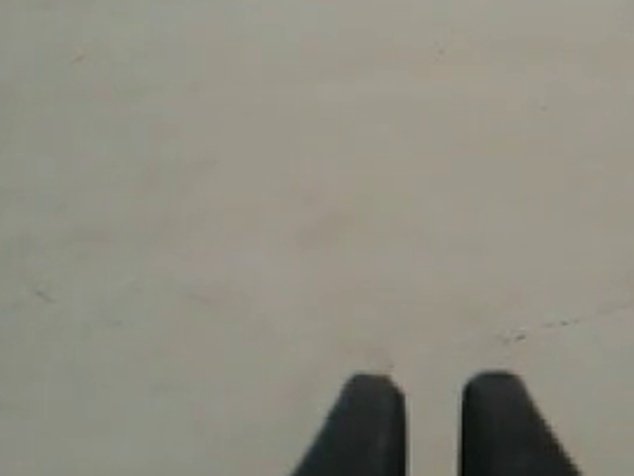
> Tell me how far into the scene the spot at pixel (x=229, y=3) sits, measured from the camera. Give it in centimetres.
Approximately 50.2cm.
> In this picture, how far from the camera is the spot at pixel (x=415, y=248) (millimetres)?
Roughly 369mm from the viewpoint.
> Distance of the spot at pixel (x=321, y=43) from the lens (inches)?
About 18.4in.
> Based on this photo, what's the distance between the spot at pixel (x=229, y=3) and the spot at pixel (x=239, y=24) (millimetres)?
Roughly 19mm.
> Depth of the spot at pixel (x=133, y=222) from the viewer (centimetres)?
Its depth is about 39.7cm.
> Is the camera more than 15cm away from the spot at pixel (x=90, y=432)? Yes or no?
yes
